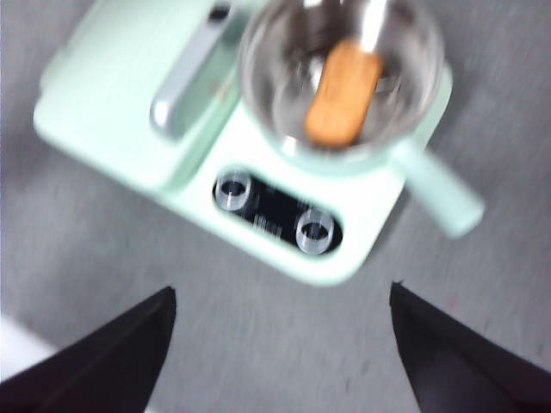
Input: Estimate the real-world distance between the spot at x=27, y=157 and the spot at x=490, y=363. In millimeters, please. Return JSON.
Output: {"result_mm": 529}
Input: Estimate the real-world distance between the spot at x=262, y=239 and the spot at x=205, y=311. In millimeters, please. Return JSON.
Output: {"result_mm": 112}
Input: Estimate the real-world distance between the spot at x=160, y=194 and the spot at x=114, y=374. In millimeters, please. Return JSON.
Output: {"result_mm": 312}
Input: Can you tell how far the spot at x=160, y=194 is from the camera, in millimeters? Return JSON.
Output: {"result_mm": 383}
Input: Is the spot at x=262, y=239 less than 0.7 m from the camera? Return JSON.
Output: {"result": true}
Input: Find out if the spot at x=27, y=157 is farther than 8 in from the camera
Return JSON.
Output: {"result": true}
